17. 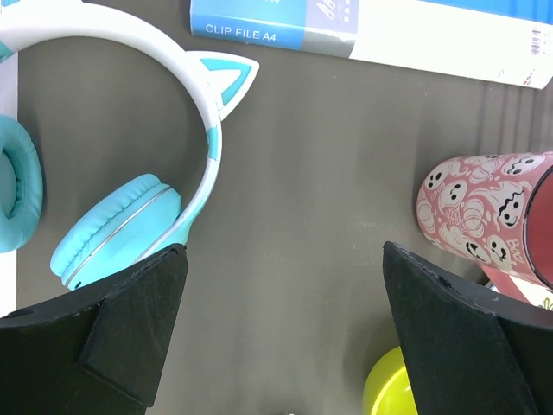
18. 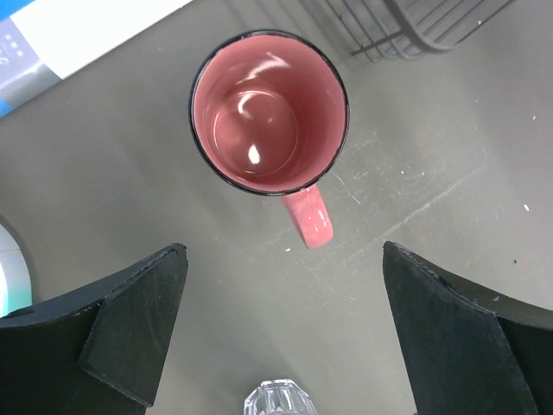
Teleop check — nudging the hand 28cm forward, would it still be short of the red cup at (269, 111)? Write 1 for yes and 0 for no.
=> 0
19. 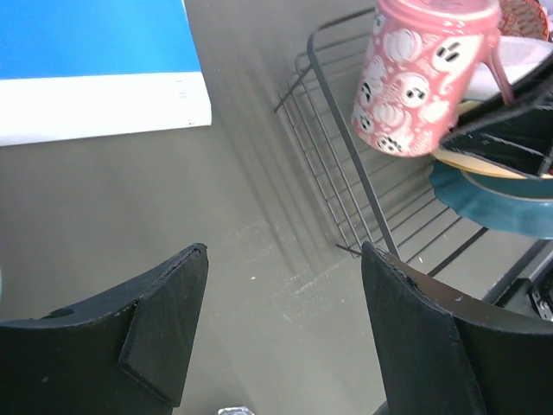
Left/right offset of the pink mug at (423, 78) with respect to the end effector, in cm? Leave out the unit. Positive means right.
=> +10.2
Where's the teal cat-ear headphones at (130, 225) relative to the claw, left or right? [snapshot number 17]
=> left
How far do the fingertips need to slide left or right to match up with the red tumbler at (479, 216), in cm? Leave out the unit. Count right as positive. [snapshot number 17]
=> +13.0
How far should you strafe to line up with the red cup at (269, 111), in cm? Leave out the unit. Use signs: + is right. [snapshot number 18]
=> -1.2
